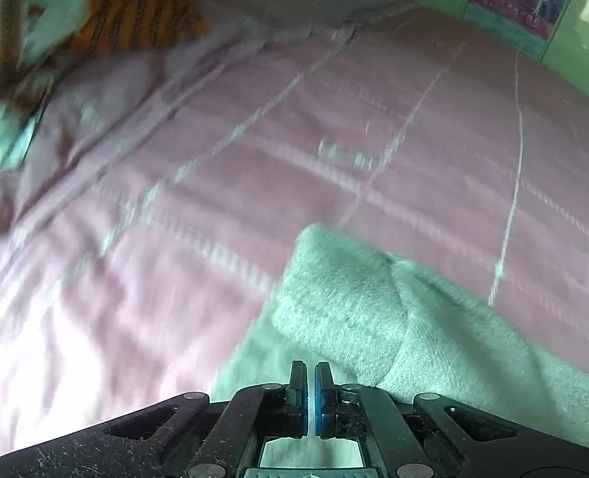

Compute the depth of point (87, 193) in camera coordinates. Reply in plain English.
The depth is 29.7 cm.
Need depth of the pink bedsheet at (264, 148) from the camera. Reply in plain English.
35.9 cm.
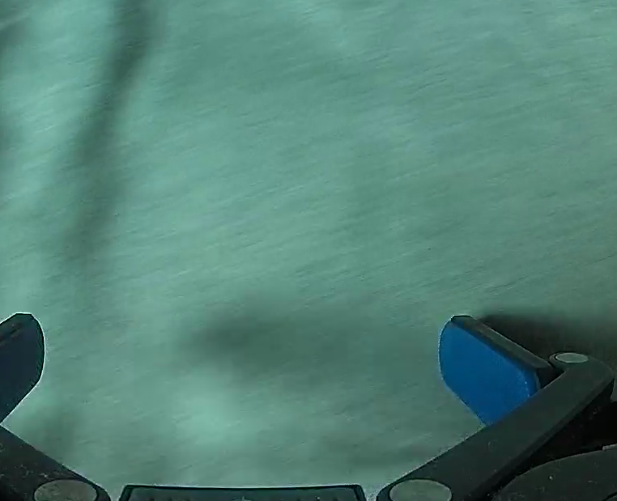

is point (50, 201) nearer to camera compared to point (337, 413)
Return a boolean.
False
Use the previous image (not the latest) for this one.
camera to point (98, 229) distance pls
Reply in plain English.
Around 27.2 cm.
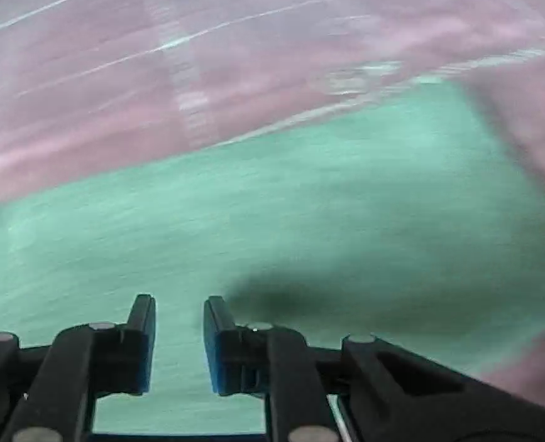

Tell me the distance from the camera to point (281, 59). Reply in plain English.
Around 32.0 cm.
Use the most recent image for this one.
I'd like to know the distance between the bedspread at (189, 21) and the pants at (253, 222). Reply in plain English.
About 23.5 cm apart.
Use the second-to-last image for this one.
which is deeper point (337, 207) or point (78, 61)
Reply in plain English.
Point (78, 61) lies farther out.
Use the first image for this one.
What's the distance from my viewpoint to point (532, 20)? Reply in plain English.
Depth: 108.3 cm.
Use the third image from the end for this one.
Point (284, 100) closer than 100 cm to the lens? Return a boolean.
True
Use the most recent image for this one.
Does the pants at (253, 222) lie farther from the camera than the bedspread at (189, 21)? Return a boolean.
False
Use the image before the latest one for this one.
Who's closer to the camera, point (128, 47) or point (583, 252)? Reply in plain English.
The nearer one is point (583, 252).
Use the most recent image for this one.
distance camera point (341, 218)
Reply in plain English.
Close to 21.3 cm.
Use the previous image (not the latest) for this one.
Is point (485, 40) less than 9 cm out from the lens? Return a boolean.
False
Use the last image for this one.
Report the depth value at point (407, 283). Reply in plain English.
That's 18.8 cm.
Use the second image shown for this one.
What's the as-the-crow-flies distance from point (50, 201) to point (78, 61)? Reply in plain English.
Best guess: 6.4 cm.
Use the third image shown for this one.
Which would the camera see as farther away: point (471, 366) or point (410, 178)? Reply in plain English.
Point (410, 178) is deeper.
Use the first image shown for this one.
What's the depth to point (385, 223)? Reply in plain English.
31.3 cm from the camera.
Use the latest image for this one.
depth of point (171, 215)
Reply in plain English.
The depth is 22.7 cm.
